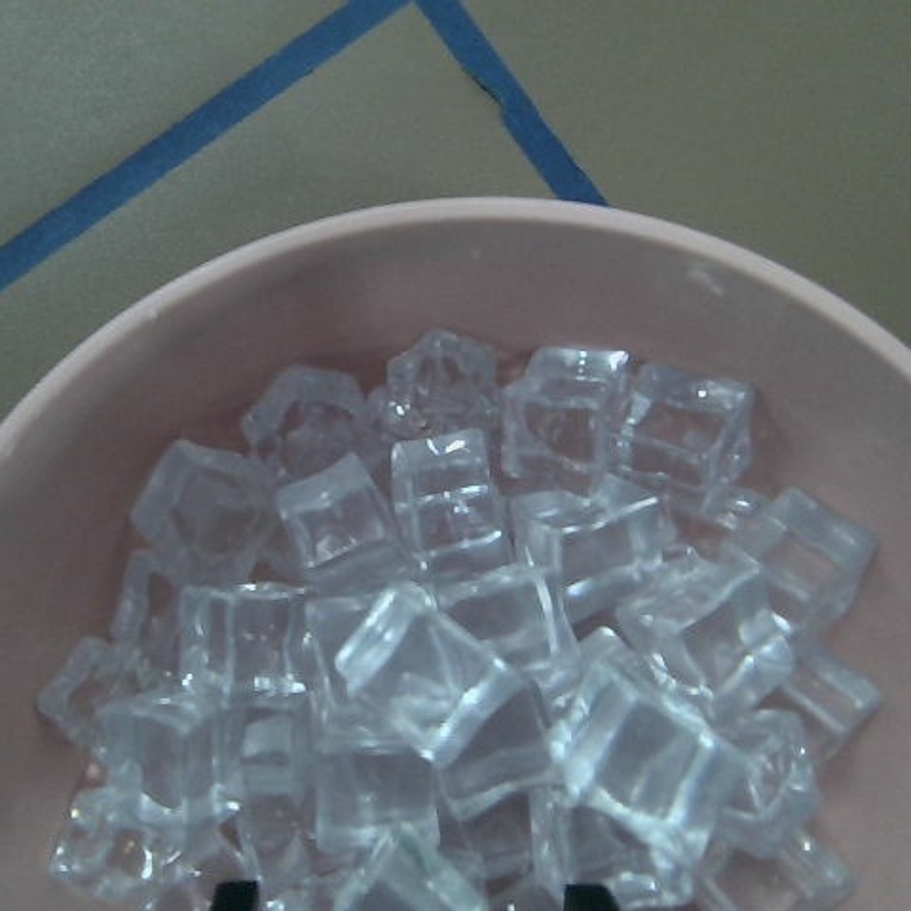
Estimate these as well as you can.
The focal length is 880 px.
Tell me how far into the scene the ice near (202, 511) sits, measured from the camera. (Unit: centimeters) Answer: Approximately 19.0cm.
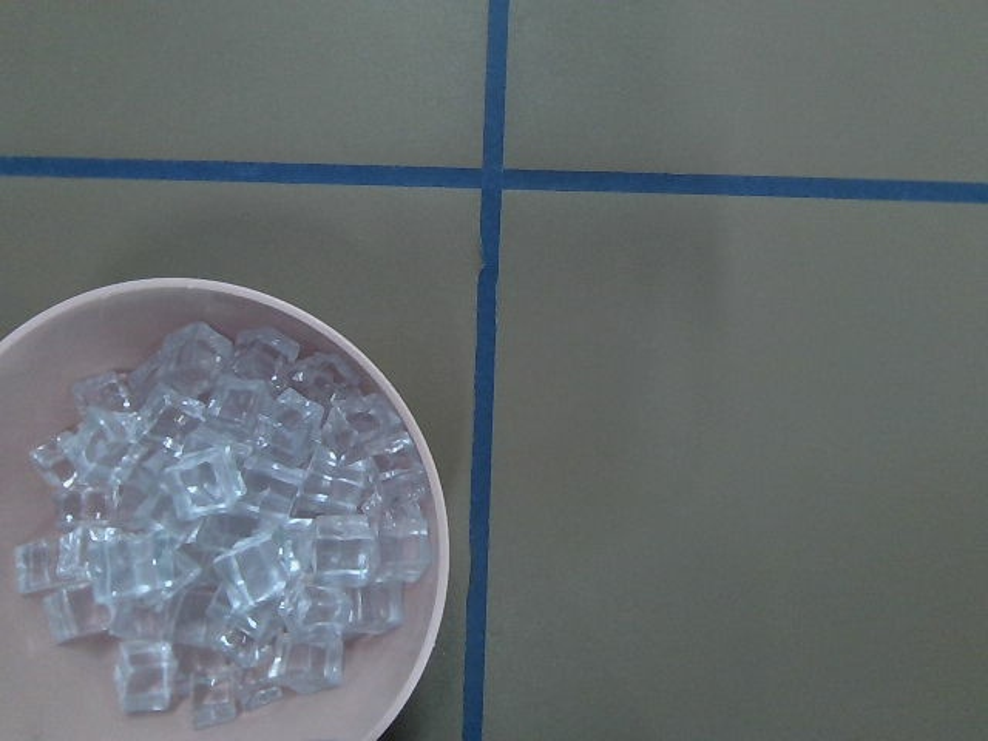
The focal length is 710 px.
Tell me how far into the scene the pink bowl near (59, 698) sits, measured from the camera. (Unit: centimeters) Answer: Approximately 30.1cm.
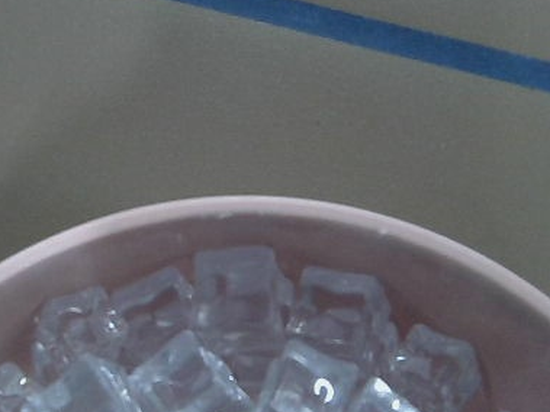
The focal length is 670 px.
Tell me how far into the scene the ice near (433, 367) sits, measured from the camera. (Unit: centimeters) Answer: Approximately 18.6cm.
